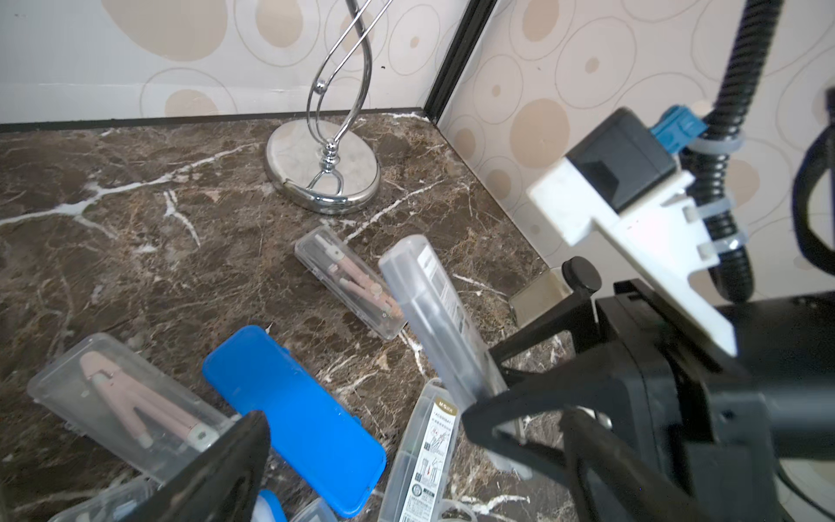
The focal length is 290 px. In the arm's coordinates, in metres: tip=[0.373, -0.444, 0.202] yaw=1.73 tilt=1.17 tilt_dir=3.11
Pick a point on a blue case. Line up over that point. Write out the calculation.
Blue case: at (323, 443)
Where the gripper would land: (322, 468)
Gap right in the picture: about -0.003 m
Gap up in the picture: about 0.016 m
Picture right, in the arm's axes = (cos(yaw), sin(yaw)) = (cos(1.73), sin(1.73)) = (-0.159, 0.987)
Picture up, in the arm's axes = (-sin(yaw), cos(yaw)) = (-0.987, -0.159)
Move = gap right * picture right + gap up * picture up = -0.003 * (-0.159, 0.987) + 0.016 * (-0.987, -0.159) = (-0.015, -0.006) m
Goal = tip + move = (0.373, -0.444) + (-0.015, -0.006) = (0.358, -0.450) m
Distance to move = sqrt((-0.015)^2 + (-0.006)^2) = 0.016 m
Already lined up (within 0.02 m)? 0.016 < 0.02, so yes
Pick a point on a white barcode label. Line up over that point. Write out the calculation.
White barcode label: at (422, 495)
Where the gripper would land: (322, 468)
Gap right in the picture: about 0.080 m
Gap up in the picture: about -0.015 m
Picture right, in the arm's axes = (cos(yaw), sin(yaw)) = (cos(1.73), sin(1.73)) = (-0.159, 0.987)
Picture up, in the arm's axes = (-sin(yaw), cos(yaw)) = (-0.987, -0.159)
Move = gap right * picture right + gap up * picture up = 0.080 * (-0.159, 0.987) + (-0.015) * (-0.987, -0.159) = (0.002, 0.081) m
Goal = tip + move = (0.373, -0.444) + (0.002, 0.081) = (0.375, -0.363) m
Distance to move = sqrt(0.002^2 + 0.081^2) = 0.081 m
Already lined up (within 0.02 m)? 0.081 >= 0.02, so no
